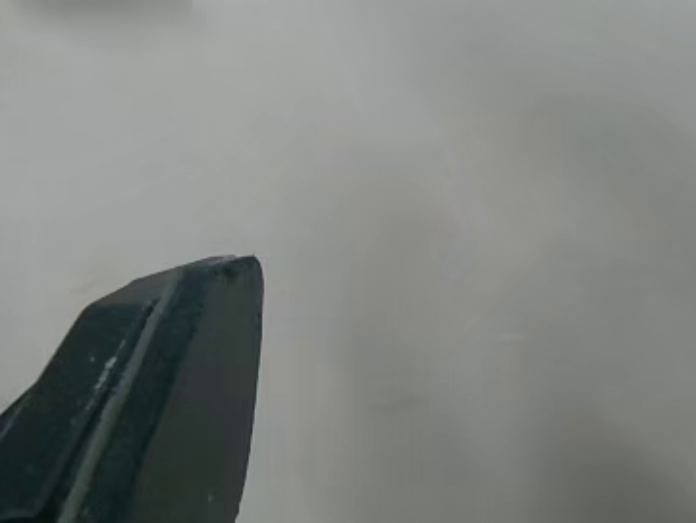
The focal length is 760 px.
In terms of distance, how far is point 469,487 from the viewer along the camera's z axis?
119mm

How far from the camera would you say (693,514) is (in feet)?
0.340

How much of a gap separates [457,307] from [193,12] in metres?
0.130

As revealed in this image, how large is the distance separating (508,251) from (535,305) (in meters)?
0.014

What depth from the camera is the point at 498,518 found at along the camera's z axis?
4.50 inches

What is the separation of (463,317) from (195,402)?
0.257 feet

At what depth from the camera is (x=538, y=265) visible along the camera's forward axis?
0.481 ft

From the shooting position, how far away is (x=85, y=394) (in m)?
0.065

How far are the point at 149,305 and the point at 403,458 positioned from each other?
2.40 inches

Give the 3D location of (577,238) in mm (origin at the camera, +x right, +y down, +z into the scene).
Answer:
(46, -5, 148)

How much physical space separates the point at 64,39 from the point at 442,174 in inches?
4.99

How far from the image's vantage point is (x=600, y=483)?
0.378 ft

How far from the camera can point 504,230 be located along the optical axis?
0.504 feet

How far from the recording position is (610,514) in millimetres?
111

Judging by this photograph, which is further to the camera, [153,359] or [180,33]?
[180,33]

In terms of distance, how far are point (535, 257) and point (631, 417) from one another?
39 millimetres

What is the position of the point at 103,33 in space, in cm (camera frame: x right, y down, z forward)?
(-7.0, -6.6, 22.4)

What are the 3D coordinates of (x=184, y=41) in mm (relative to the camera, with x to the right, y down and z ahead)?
(-45, -62, 214)

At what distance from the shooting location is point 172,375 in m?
0.069
